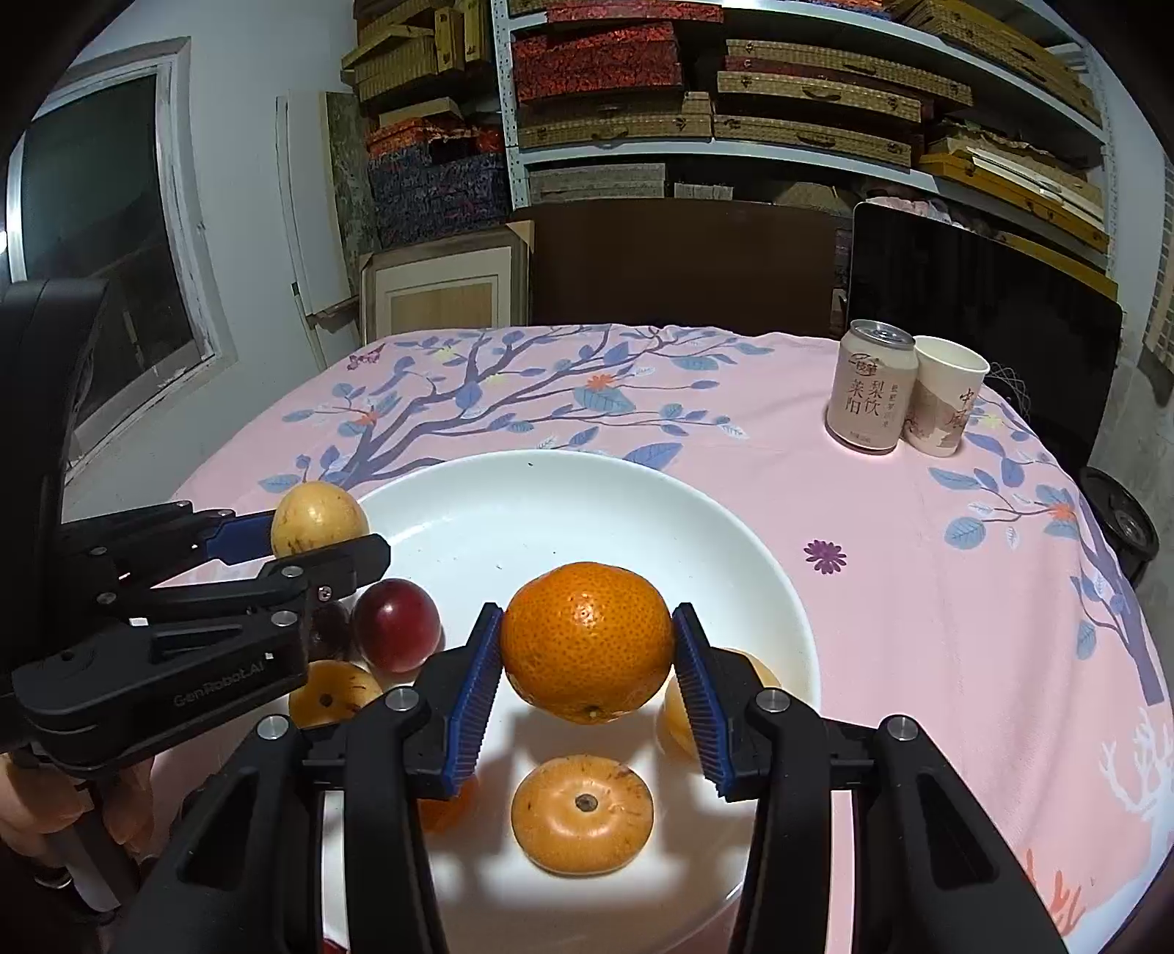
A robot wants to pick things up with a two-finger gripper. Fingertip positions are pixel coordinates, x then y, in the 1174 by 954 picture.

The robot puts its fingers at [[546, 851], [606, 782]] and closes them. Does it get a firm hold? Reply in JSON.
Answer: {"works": false, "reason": "too_narrow"}

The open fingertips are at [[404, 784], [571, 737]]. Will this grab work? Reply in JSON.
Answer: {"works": false, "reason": "slips"}

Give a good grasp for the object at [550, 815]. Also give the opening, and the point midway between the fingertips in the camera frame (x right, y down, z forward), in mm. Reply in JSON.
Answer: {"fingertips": [[492, 849], [677, 790]], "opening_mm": 68, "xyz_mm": [-2, 110, 126]}

